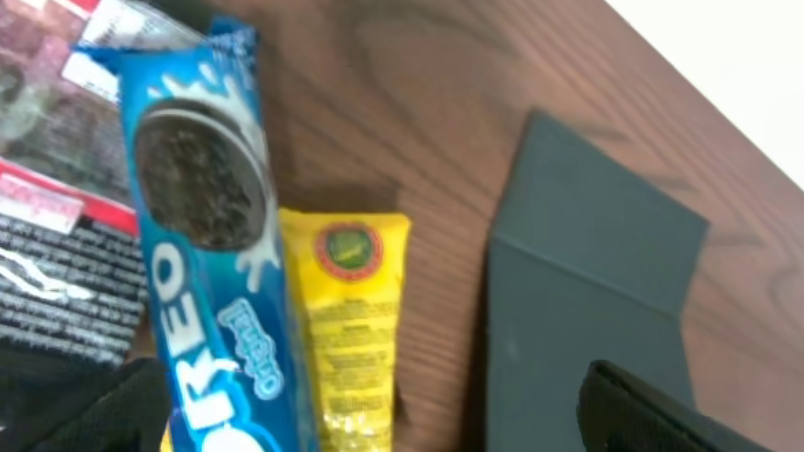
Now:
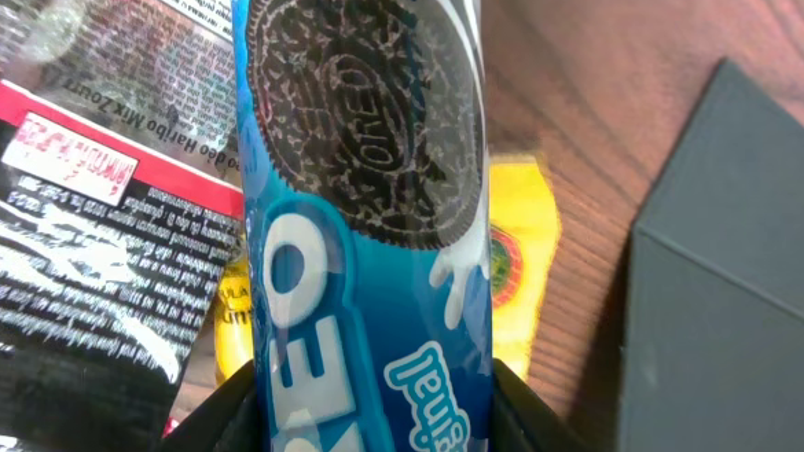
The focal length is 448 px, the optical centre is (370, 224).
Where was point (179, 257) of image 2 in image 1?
[116, 272]
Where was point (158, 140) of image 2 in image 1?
[98, 188]
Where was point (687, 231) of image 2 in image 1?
[534, 237]
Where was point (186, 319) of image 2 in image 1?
[125, 320]
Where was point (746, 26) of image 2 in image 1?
[546, 85]
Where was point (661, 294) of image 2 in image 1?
[518, 288]
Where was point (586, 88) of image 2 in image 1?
[433, 134]
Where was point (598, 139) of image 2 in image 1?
[449, 171]
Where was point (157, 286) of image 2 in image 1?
[101, 295]
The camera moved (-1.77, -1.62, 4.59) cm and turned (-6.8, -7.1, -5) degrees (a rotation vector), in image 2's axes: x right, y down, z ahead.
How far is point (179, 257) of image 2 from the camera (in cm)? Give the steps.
In image 1: (116, 272)
Lens distortion: small
With the camera's turn undone = (116, 272) rotated by (6.8, 7.1, 5) degrees = (185, 199)
Shift in y = 199 - 257 = -58 px
Pixels from centre = 199 - 224 = -25 px
Depth = (focal length · move down - pixels from centre · move ahead) / shift = (448 · (-1.62) - (-25) · 4.59) / (-58) = (-725.76 - (-114.75)) / (-58) = -611.01 / (-58) = 10.5 cm
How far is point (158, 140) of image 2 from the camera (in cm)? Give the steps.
In image 1: (98, 188)
Lens distortion: small
With the camera's turn undone = (98, 188) rotated by (6.8, 7.1, 5) degrees = (171, 117)
Shift in y = 117 - 140 = -23 px
Pixels from centre = 117 - 224 = -107 px
Depth = (focal length · move down - pixels from centre · move ahead) / shift = (448 · (-1.62) - (-107) · 4.59) / (-23) = (-725.76 - (-491.13)) / (-23) = -234.63 / (-23) = 10.2 cm
